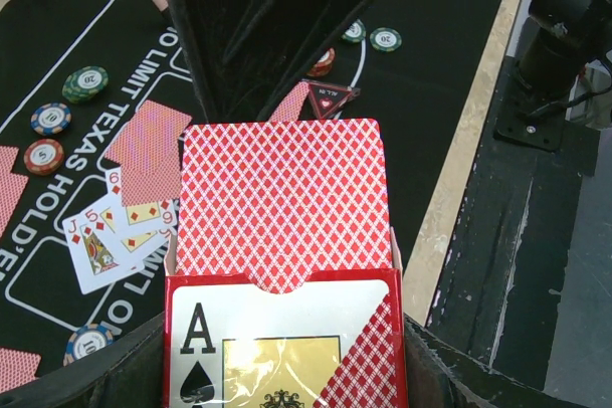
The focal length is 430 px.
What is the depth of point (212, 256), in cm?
12.0
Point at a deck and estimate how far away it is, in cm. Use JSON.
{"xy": [279, 201], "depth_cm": 12.5}
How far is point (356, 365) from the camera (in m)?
0.110
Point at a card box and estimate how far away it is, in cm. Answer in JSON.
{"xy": [279, 402], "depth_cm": 10.8}
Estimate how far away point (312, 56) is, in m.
0.140
